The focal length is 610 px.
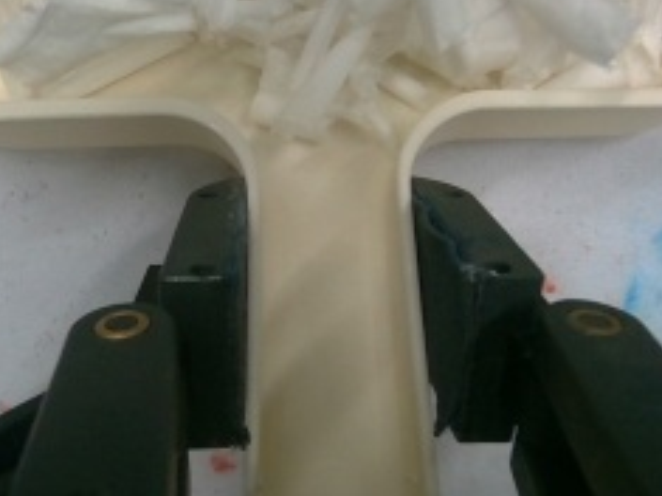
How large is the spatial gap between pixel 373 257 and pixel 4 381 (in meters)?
0.073

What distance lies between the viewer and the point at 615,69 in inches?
4.17

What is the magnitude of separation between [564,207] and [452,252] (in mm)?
53

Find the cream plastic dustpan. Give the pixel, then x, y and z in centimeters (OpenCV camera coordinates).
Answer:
(336,398), at (0.1, 2.3, 9.4)

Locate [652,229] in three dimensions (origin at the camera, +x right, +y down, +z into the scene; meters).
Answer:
(0.061, -0.003, 0.121)

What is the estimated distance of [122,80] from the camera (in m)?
0.107

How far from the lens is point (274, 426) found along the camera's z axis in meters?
0.093

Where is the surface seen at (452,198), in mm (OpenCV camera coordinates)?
(18, -7, 92)

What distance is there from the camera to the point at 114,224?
4.60 inches

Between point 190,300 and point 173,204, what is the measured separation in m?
0.052

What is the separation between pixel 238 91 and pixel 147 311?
0.053 meters

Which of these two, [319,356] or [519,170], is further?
[519,170]

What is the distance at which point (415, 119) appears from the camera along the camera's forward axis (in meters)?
0.105

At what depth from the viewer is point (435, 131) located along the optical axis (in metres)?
0.099

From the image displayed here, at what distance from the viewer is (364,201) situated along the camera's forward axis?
0.334ft

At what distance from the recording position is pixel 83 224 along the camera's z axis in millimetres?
117

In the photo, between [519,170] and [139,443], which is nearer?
[139,443]

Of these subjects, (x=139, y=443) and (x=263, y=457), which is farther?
(x=263, y=457)
